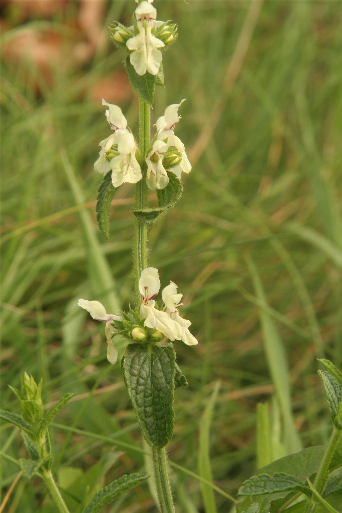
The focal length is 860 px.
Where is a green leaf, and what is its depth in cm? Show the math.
Pixel: (152, 389)
Edge pixels: (145, 344), (160, 446)
Size in the image = sqrt((160 - 145)^2 + (446 - 344)^2) = 103 px
True size ≈ 2.9 cm
Distance from the camera = focal length * true size / size in the image = 860 * 2.9 / 103 = 24.2 cm
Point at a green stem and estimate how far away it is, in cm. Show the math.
Pixel: (140, 198)
Edge pixels: (137, 306), (143, 101)
Size in the image = sqrt((143 - 137)^2 + (306 - 101)^2) = 205 px
True size ≈ 6.0 cm
Distance from the camera = focal length * true size / size in the image = 860 * 6.0 / 205 = 25.2 cm
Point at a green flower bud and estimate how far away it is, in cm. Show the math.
Pixel: (31, 399)
Edge pixels: (26, 372), (33, 423)
Size in the image = sqrt((33 - 26)^2 + (423 - 372)^2) = 51 px
True size ≈ 1.4 cm
Distance from the camera = focal length * true size / size in the image = 860 * 1.4 / 51 = 23.6 cm
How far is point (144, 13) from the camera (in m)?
0.241
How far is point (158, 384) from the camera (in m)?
0.239
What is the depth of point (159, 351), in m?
0.246
